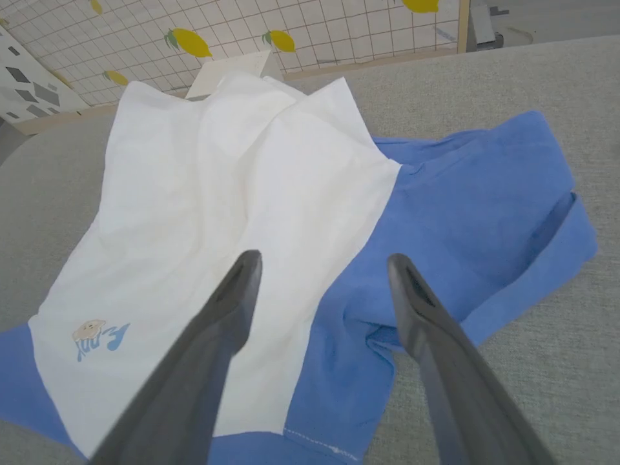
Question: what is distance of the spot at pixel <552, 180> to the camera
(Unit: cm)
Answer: About 17.0 cm from the camera.

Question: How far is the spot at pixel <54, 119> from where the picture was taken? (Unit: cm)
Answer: It's 128.2 cm away.

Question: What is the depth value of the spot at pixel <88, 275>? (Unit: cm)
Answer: The depth is 27.6 cm.

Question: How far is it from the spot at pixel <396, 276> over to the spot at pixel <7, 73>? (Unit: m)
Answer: I'd say 1.600 m.

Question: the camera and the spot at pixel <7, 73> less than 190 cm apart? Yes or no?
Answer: yes

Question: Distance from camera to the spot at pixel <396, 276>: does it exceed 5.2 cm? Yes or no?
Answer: yes

